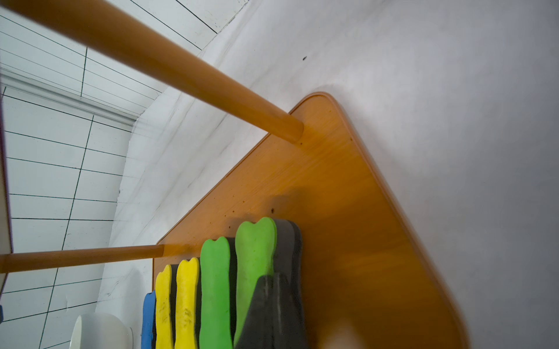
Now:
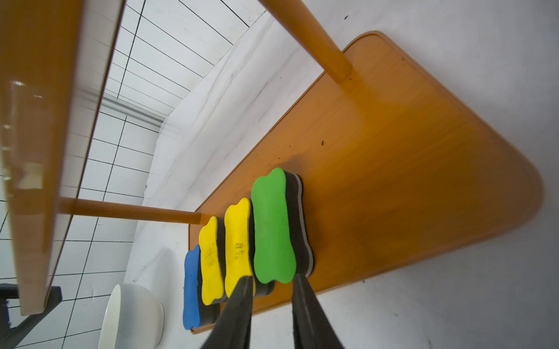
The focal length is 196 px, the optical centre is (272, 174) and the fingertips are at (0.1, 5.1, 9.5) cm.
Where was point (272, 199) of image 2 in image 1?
[217, 273]
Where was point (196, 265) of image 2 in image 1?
[152, 315]
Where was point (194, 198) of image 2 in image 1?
[160, 222]
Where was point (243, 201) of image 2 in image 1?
[193, 262]
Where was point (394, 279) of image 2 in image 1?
out of view
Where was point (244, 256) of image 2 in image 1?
[191, 328]
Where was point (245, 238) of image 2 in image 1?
[193, 307]
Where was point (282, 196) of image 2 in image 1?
[225, 275]
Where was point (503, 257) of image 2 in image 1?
out of view
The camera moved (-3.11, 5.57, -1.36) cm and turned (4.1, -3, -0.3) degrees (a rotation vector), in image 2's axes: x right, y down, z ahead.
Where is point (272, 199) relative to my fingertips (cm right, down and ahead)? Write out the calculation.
In image 1: (217, 273)
Lens distortion: small
With the camera's turn undone = (217, 273) rotated by (-4.1, 3, 0.3) degrees = (225, 290)
Parallax in y = 290 - 199 = 91 px
Pixels from centre = 290 - 174 = 116 px
Depth = (focal length * move down - pixels from centre * move ahead) / parallax = (196 * 5.57 - 116 * (-1.36)) / 91 = (1091.72 - (-157.76)) / 91 = 1249.48 / 91 = 13.7 cm
Right of the camera = (x - centre x) * depth / focal length = (272 - 272) * 13.7 / 196 = 0.0 cm
Down from the camera = (y - centre y) * depth / focal length = (199 - 174) * 13.7 / 196 = 1.7 cm
Offset = (right, down, depth) - fingertips = (0.0, 1.7, 13.7) - (0.1, 5.1, 9.5) = (-0.1, -3.4, 4.2) cm
Between the fingers? no
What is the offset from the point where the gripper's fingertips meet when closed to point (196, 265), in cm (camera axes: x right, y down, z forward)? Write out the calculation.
In image 1: (152, 315)
Lens distortion: small
With the camera's turn undone = (152, 315) rotated by (-4.1, 3, 0.3) degrees = (159, 332)
Parallax in y = 332 - 265 = 67 px
Pixels from centre = 332 - 174 = 158 px
Depth = (focal length * move down - pixels from centre * move ahead) / parallax = (196 * 5.57 - 158 * (-1.36)) / 67 = (1091.72 - (-214.88)) / 67 = 1306.6 / 67 = 19.5 cm
Right of the camera ~ -7.5 cm
Down from the camera ~ 8.4 cm
Offset = (right, down, depth) - fingertips = (-7.5, 8.4, 19.5) - (0.1, 5.1, 9.5) = (-7.6, 3.3, 10.0) cm
Between the fingers? no
